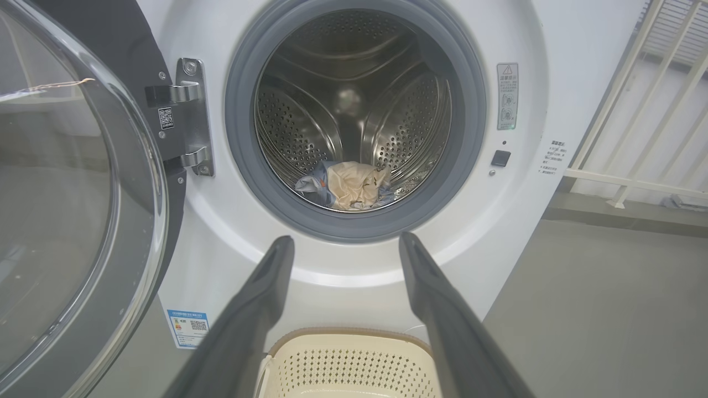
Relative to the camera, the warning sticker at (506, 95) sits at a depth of 0.318 meters.
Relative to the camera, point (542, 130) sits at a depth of 0.325 meters.
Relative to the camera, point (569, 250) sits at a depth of 0.977 meters.
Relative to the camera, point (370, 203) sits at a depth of 0.509 meters.
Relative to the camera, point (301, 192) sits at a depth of 0.469 meters.
